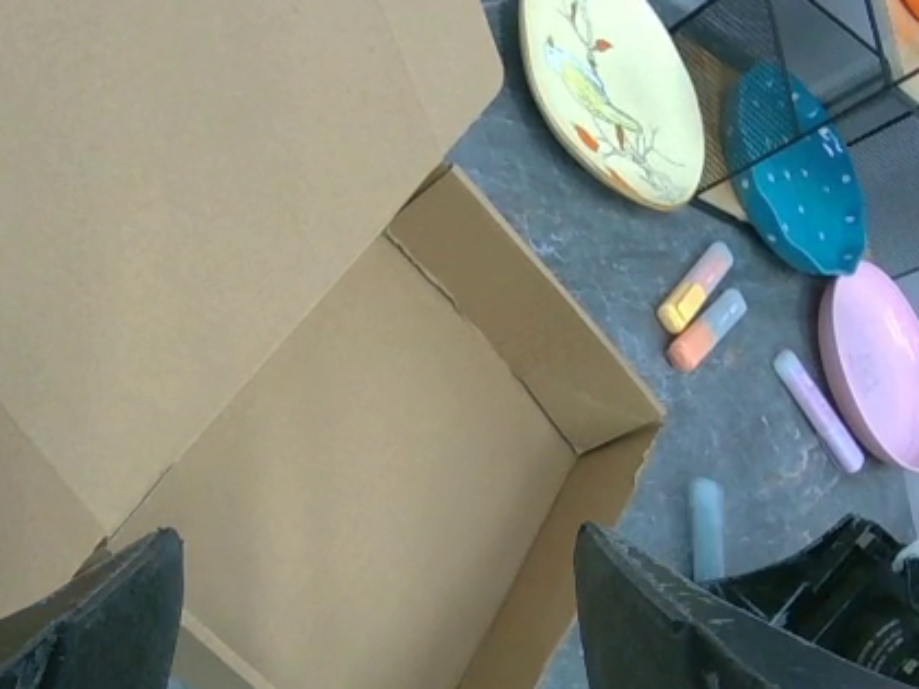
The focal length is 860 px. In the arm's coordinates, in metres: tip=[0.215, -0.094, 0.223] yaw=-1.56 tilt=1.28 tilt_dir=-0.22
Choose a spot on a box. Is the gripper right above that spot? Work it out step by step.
Box: at (60, 248)
Going straight down, the gripper lands at: (40, 638)
Error right in the image ≈ -0.031 m (measured parallel to the ground, though from here the point appears right of the landing spot)
Error up in the image ≈ 0.110 m
Image right, in the arm's axes = (cos(yaw), sin(yaw)) = (cos(-1.56), sin(-1.56)) = (0.011, -1.000)
Image up, in the arm's axes = (-sin(yaw), cos(yaw)) = (1.000, 0.011)
Move = error right × image right + error up × image up = -0.031 × (0.011, -1.000) + 0.110 × (1.000, 0.011) = (0.110, 0.032) m
Goal = tip + move = (0.215, -0.094) + (0.110, 0.032) = (0.325, -0.062) m
Length of the move = √(0.110² + 0.032²) = 0.115 m
Lined up (within 0.02 m)? 0.115 ≥ 0.02, so no
